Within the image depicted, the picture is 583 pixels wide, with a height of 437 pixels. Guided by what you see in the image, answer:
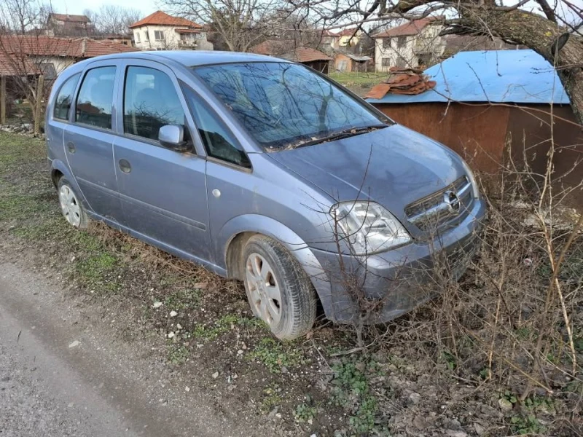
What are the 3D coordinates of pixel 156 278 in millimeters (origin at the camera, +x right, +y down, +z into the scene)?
(-1172, 521, 3691)

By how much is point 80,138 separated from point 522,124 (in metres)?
4.48

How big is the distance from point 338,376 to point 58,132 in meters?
3.65

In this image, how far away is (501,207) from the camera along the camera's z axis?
2.83m

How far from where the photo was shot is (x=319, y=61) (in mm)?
23734

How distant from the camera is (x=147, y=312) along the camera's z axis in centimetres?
323

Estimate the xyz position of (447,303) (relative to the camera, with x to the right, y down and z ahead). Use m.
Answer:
(0.86, 0.47, 2.33)

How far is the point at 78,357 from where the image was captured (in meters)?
2.84

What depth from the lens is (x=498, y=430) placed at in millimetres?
2064

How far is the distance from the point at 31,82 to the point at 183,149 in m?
13.1

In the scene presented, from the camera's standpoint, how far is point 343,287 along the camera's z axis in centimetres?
239

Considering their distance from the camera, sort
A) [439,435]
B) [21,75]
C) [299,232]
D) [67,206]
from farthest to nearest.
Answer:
[21,75] > [67,206] > [299,232] > [439,435]

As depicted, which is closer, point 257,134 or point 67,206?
point 257,134

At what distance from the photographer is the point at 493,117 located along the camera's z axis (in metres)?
4.68

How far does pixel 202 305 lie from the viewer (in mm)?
3271

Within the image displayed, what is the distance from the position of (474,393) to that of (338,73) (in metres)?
39.6

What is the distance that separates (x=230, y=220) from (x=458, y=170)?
1630 millimetres

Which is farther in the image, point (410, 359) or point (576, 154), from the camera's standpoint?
point (576, 154)

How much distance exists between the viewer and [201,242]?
122 inches

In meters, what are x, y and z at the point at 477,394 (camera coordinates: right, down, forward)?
(0.98, 0.93, 2.25)

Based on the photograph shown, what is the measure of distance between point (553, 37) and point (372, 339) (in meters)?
2.90

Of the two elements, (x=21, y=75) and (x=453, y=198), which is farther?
(x=21, y=75)

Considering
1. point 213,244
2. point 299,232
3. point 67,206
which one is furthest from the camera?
point 67,206
